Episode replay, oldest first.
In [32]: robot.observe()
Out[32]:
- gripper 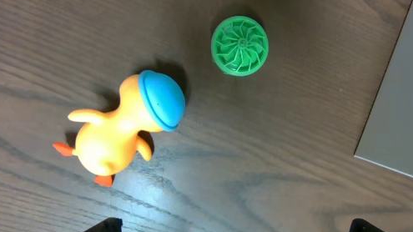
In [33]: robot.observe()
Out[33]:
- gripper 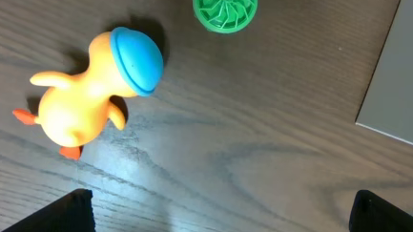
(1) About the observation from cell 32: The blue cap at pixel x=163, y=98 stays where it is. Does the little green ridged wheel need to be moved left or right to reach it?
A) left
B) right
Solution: A
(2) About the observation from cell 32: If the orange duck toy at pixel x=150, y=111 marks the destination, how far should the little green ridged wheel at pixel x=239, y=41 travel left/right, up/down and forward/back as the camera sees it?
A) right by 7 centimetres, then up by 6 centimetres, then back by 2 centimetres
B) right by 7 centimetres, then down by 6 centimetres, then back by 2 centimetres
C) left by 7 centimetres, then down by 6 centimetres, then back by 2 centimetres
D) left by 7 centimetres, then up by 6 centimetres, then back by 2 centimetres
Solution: C
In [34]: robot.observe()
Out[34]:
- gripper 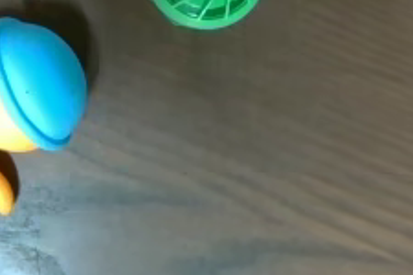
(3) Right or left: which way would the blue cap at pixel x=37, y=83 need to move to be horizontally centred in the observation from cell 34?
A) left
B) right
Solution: B
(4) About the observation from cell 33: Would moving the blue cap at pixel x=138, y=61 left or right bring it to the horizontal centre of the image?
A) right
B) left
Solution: A
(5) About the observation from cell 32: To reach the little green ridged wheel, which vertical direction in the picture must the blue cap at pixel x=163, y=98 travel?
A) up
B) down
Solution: A
